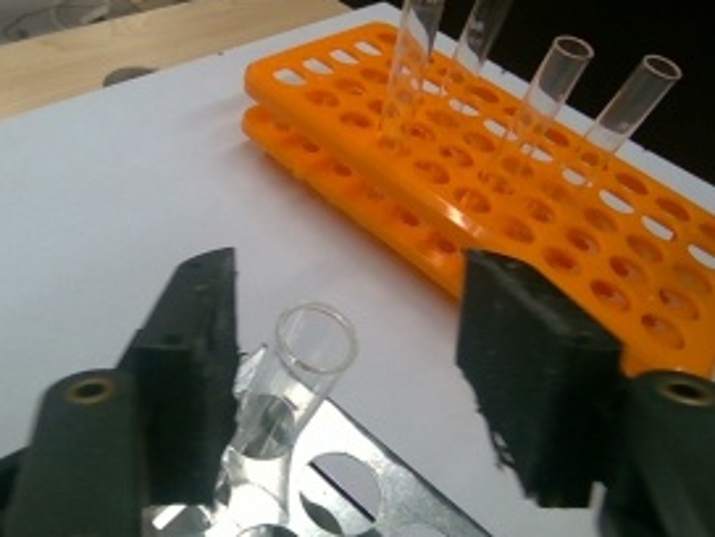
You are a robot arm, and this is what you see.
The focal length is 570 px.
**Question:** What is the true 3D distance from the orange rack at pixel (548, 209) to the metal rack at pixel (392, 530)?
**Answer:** about 0.187 meters

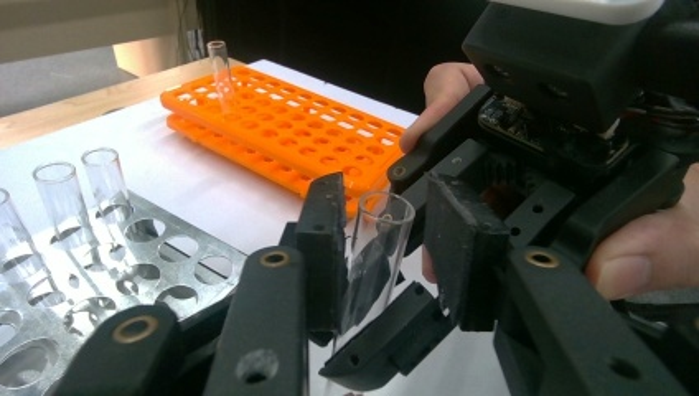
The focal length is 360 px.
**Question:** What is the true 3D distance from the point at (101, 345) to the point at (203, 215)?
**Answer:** about 0.269 meters

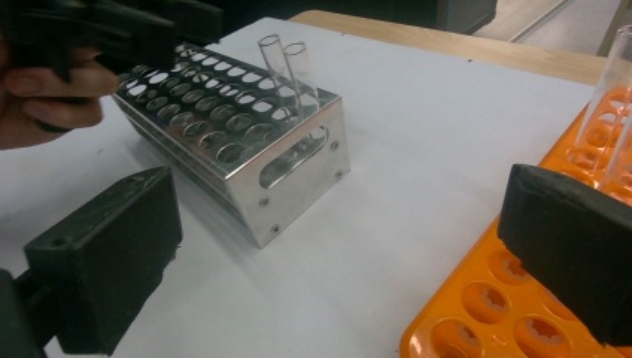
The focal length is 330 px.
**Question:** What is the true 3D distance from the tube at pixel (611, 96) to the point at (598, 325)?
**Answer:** about 0.151 meters

